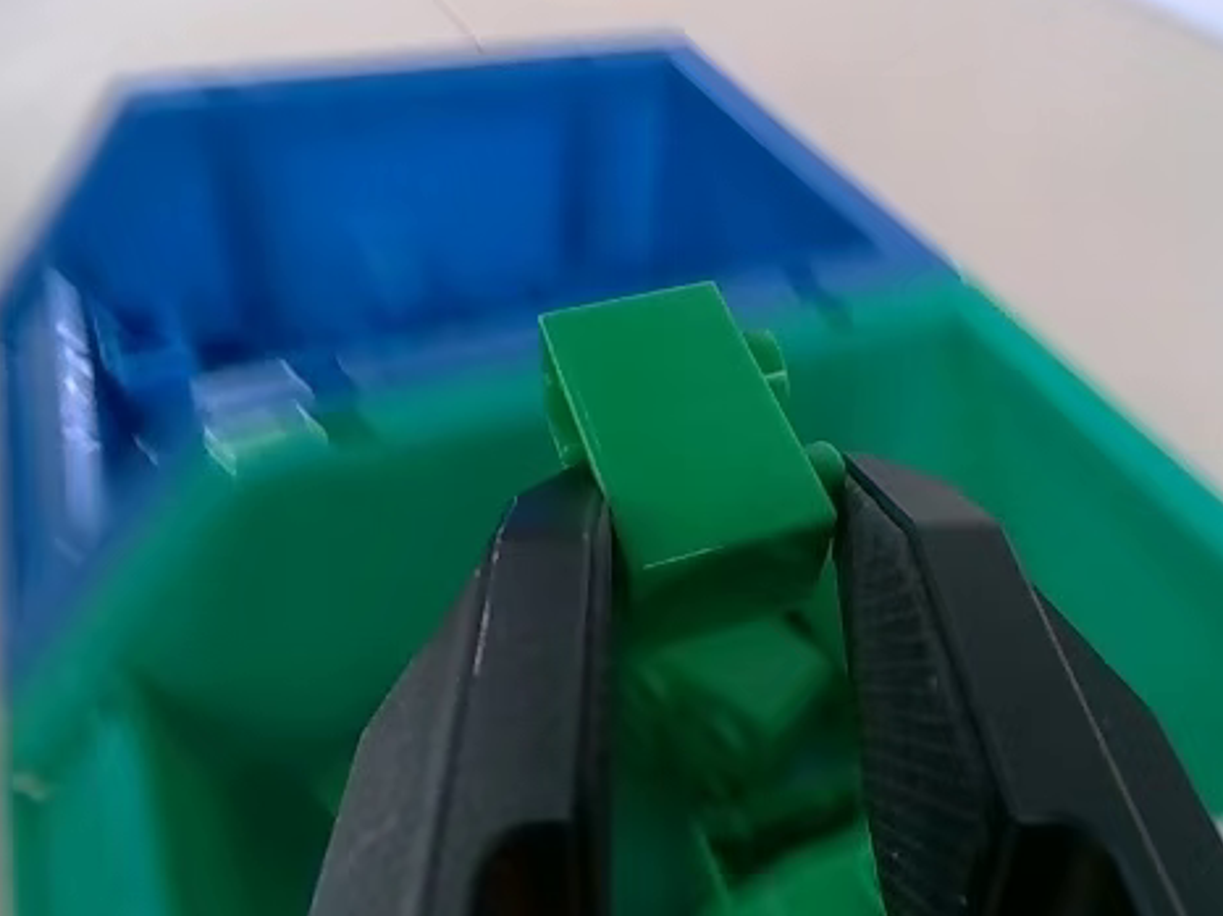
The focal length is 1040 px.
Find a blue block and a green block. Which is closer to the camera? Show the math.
Blue block: pixel (255, 248), depth ≈ 25.5 cm
Green block: pixel (660, 392), depth ≈ 9.6 cm
Comparison: 9.6 < 25.5
Closer to the camera: green block
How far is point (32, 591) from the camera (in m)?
0.161
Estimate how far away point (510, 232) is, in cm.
28.7
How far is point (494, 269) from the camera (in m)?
0.290
